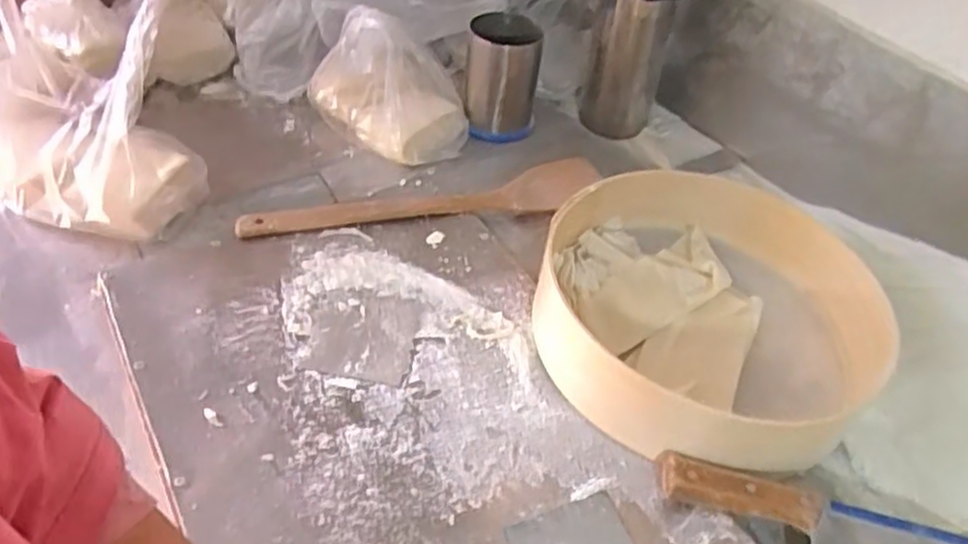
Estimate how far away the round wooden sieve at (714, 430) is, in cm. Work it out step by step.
Edge pixels: (532, 328), (899, 328)
Real span ≈ 31.1 cm
Apparent span = 899 - 532 = 367 px
Focal length ≈ 730 px
Distance from the camera = focal length × real span / apparent span = 730 × 31.1 / 367 = 61.9 cm
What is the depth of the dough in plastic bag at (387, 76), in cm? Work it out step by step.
Edge pixels: (325, 55), (468, 135)
Real span ≈ 17.9 cm
Apparent span = √((468 - 325)² + (135 - 55)²) = 164 px
Distance from the camera = focal length × real span / apparent span = 730 × 17.9 / 164 = 79.7 cm
